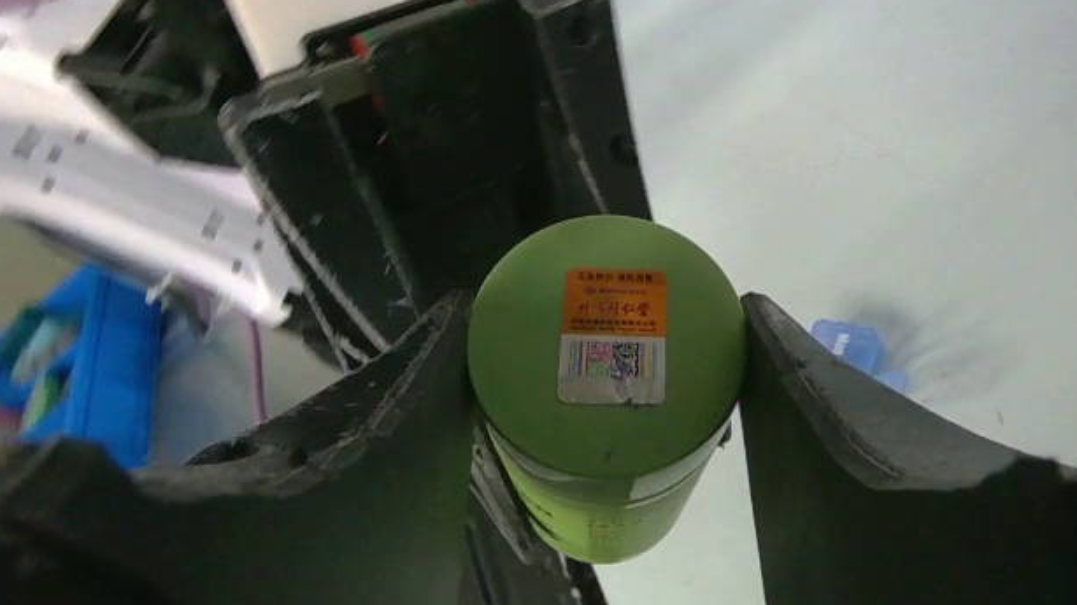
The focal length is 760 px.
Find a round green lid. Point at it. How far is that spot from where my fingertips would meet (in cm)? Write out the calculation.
Where the fingertips would meet: pixel (613, 306), depth ≈ 14.9 cm
Round green lid: pixel (607, 316), depth ≈ 13.1 cm
Ahead = object depth − fingertip depth = 13.1 − 14.9 = -1.8 cm
Right of the fingertips ≈ -0.1 cm
Down from the fingertips ≈ 0.0 cm
Total distance = √(ahead² + right² + down²) = √((-1.8)² + (-0.1)² + 0.0²) = 1.8 cm
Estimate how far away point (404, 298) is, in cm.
18.0
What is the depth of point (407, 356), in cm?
10.5
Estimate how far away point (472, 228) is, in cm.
21.7
